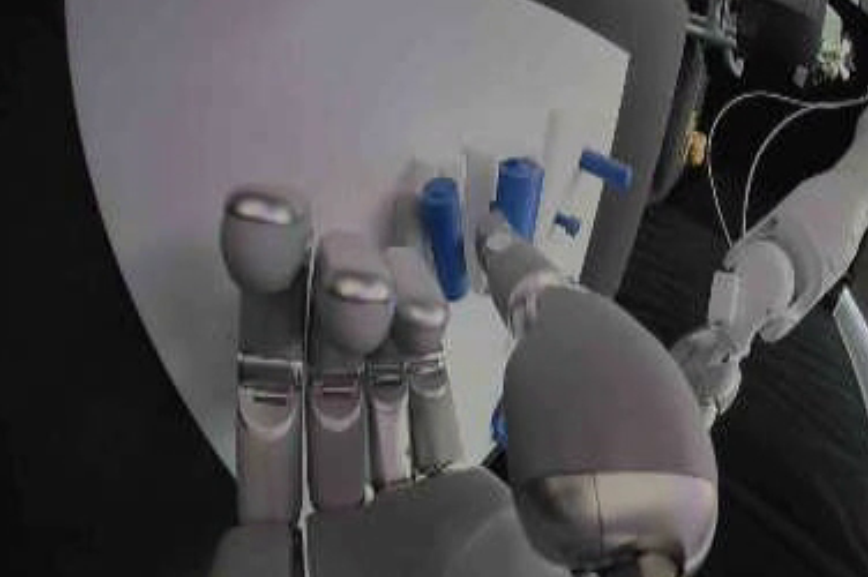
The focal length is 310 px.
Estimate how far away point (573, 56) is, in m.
0.186
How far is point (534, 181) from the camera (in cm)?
14.7
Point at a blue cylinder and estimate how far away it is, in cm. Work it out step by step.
Pixel: (518, 178)
Opposite edges: (497, 194), (539, 200)
Size in pixels = sqrt((539 - 497)^2 + (200 - 194)^2) = 42 px
Physical size ≈ 2.1 cm
Distance = focal length * physical size / size in pixels = 310 * 2.1 / 42 = 15.5 cm
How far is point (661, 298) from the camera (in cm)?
153.6
